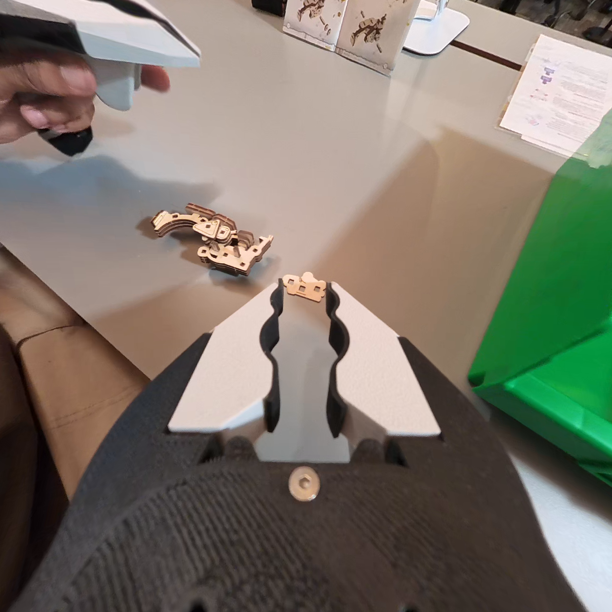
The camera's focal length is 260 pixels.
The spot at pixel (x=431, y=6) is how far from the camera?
408 mm
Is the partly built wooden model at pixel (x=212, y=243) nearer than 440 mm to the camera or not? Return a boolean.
true
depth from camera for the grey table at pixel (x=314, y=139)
278 mm
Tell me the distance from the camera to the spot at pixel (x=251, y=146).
268 mm
